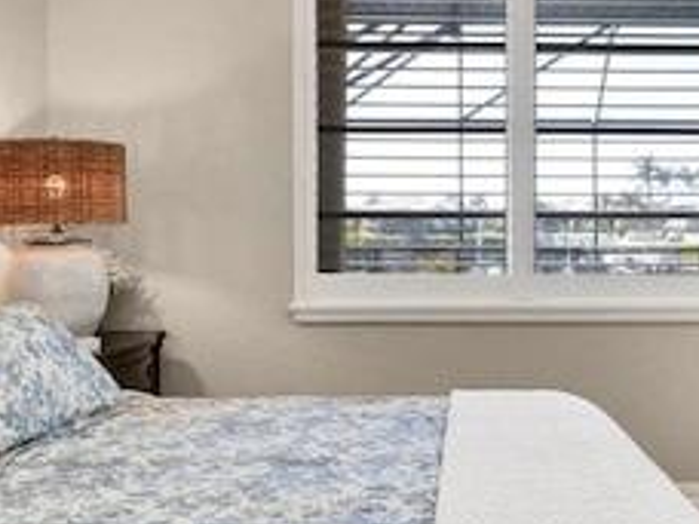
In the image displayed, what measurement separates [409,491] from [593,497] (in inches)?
14.3

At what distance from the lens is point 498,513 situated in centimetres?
179

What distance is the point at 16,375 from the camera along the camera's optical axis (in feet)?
8.67

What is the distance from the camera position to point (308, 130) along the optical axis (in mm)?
3979

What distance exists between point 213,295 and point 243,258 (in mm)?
184

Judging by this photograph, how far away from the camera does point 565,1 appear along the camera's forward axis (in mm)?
3848

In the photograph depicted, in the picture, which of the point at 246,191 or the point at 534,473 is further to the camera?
the point at 246,191

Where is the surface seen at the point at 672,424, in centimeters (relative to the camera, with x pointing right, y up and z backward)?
(128, -64, -391)

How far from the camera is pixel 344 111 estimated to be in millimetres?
3997

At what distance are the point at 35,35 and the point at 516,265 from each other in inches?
80.2

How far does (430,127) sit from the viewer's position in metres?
3.95

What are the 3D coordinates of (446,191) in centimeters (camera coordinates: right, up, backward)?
(39, 28, -397)

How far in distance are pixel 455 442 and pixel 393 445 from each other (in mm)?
148

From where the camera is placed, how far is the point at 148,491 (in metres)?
2.11

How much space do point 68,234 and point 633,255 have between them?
7.03 feet

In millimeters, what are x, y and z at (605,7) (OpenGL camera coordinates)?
(1020, 1015, -3826)

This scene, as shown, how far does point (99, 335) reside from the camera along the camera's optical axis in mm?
3970

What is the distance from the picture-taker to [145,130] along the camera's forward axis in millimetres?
4089

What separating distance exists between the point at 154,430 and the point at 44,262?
115 cm
